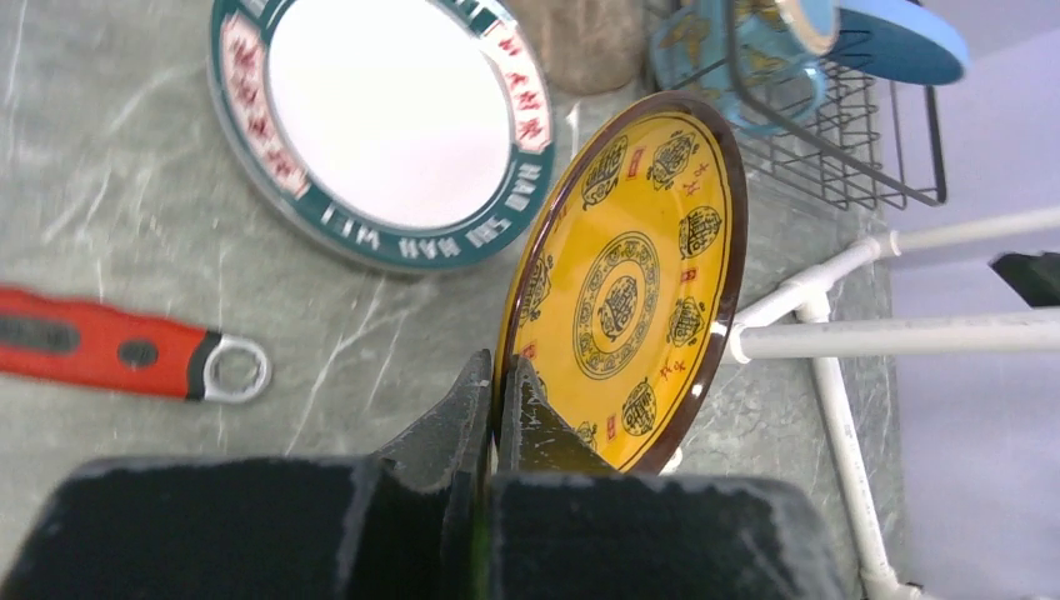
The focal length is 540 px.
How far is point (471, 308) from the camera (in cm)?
34.7
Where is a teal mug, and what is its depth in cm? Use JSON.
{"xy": [785, 28], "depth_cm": 37.0}
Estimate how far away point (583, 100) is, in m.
0.430
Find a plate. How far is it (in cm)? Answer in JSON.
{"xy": [380, 96], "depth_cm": 30.7}
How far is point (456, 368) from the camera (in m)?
0.336
